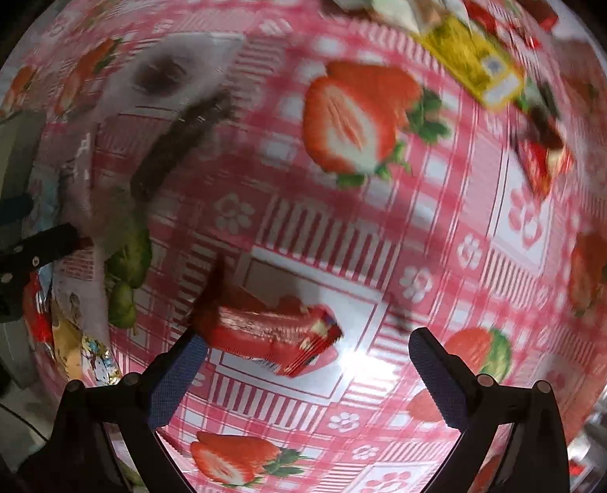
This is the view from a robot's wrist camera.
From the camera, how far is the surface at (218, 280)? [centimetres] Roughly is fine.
12 cm
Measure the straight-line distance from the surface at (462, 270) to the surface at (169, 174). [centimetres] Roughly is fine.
17 cm
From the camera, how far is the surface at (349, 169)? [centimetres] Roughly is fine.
12 cm
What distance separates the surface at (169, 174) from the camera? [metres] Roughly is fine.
0.11 m
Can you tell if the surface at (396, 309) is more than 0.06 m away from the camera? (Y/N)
Y
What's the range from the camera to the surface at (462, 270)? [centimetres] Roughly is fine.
12 cm
